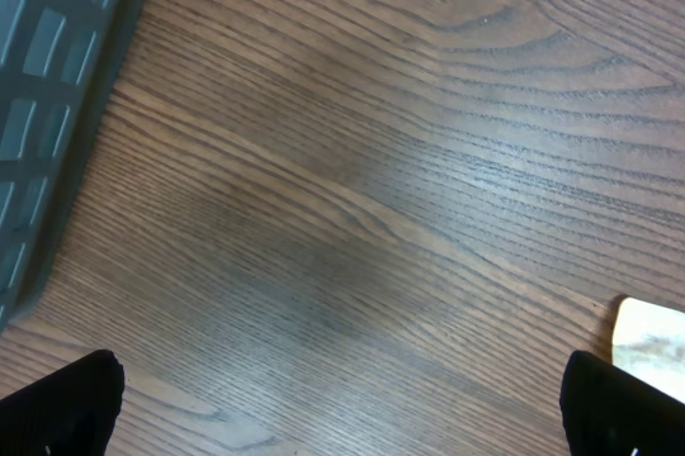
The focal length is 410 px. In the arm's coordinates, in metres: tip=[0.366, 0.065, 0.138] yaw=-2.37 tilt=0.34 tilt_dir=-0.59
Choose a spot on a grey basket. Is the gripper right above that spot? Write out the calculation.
Grey basket: pixel (26, 55)
Going straight down, the gripper lands at: (353, 254)
Error right in the image ≈ -0.121 m
Error up in the image ≈ 0.090 m
Image right, in the arm's axes = (cos(yaw), sin(yaw)) = (cos(-2.37), sin(-2.37)) = (-0.717, -0.697)
Image up, in the arm's axes = (-sin(yaw), cos(yaw)) = (0.697, -0.717)
Move = error right × image right + error up × image up = -0.121 × (-0.717, -0.697) + 0.090 × (0.697, -0.717) = (0.149, 0.020) m
Target = tip + move = (0.366, 0.065) + (0.149, 0.020) = (0.515, 0.085) m
Length of the move = √(0.149² + 0.020²) = 0.150 m
Lined up (within 0.02 m)? 0.150 ≥ 0.02, so no
